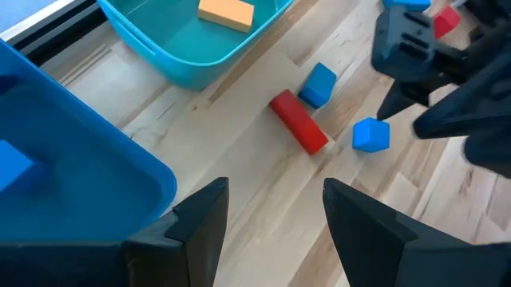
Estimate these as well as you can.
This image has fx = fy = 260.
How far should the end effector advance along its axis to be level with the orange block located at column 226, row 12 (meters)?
0.223 m
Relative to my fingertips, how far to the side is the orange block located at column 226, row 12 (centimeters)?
Left: 4.5 cm
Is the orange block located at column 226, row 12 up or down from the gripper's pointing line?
Up
